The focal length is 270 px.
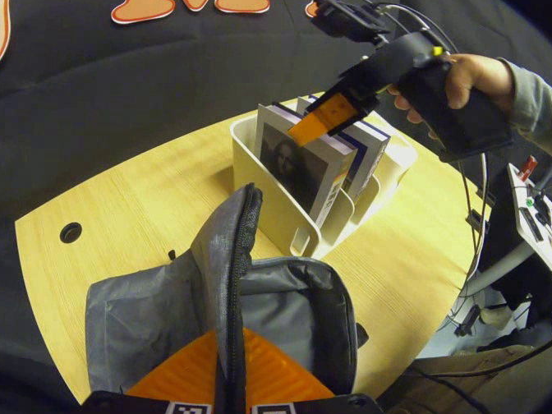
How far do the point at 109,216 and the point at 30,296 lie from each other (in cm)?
26.6

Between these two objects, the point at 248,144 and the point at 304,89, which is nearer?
the point at 248,144

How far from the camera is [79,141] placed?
0.44 meters

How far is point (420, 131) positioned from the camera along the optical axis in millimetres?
1060

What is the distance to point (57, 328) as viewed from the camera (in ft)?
0.96

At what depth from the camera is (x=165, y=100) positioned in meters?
0.54

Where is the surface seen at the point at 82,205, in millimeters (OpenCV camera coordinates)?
(-433, -12, 478)

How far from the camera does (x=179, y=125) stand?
0.63 meters

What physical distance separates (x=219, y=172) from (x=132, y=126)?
0.801 feet

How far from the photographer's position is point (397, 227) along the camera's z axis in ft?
1.83

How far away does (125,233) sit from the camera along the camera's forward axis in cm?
45.1

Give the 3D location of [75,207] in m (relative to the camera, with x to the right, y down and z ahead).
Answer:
(-0.453, -0.009, 0.472)

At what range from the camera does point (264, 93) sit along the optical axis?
74.3 cm

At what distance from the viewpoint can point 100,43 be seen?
31.0 centimetres

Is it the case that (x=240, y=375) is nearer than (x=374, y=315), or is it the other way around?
(x=240, y=375)

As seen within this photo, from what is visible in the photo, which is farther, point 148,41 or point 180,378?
point 148,41

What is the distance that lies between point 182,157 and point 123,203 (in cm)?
20.1

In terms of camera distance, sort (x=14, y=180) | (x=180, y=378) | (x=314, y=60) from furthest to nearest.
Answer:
(x=314, y=60), (x=14, y=180), (x=180, y=378)

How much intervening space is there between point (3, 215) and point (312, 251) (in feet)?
2.26

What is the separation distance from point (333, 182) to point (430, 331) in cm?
38.7

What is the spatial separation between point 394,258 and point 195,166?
50.5 centimetres

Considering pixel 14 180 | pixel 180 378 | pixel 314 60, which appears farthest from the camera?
pixel 314 60

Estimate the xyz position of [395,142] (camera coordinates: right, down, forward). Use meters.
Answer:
(0.267, -0.161, 0.522)
